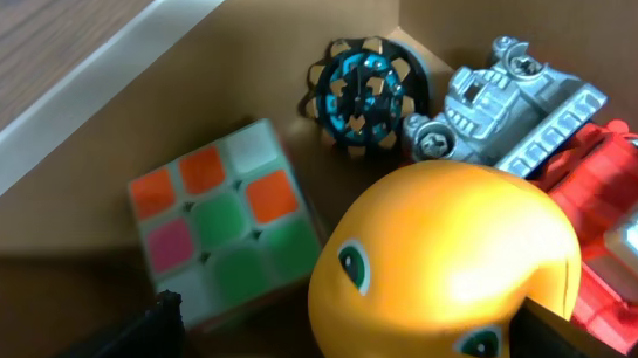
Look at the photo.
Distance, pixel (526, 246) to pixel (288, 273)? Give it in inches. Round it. About 3 inches.
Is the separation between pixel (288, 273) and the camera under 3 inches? Nope.
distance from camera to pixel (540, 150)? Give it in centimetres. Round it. About 11 centimetres.
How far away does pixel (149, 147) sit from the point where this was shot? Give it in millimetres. About 138 millimetres.
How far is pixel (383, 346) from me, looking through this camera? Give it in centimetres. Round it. About 8 centimetres.
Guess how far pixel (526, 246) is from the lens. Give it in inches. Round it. About 3 inches.
